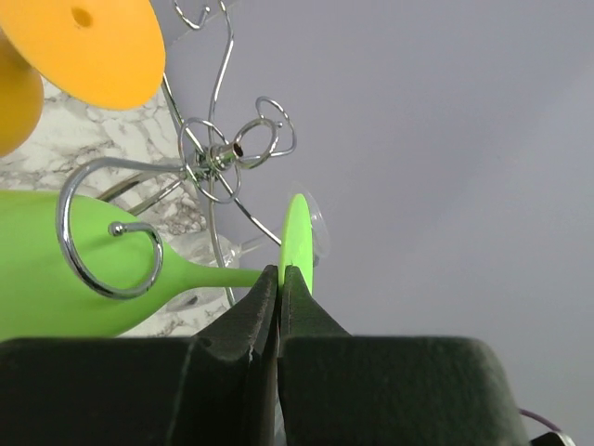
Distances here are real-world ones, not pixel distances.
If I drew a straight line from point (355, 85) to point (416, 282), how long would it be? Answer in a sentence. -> As the crow flies, point (355, 85) to point (416, 282) is 364 mm.
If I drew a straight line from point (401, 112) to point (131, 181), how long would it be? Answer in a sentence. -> As the crow flies, point (401, 112) to point (131, 181) is 474 mm.
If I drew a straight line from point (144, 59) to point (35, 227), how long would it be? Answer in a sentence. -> As the crow flies, point (144, 59) to point (35, 227) is 89 mm.
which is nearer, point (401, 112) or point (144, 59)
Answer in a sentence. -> Between point (401, 112) and point (144, 59), the lens is nearest to point (144, 59).
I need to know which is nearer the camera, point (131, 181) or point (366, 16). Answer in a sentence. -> Between point (131, 181) and point (366, 16), the lens is nearest to point (131, 181).
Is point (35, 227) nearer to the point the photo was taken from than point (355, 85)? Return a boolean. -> true
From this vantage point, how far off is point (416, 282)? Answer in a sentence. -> Point (416, 282) appears at a camera distance of 653 mm.
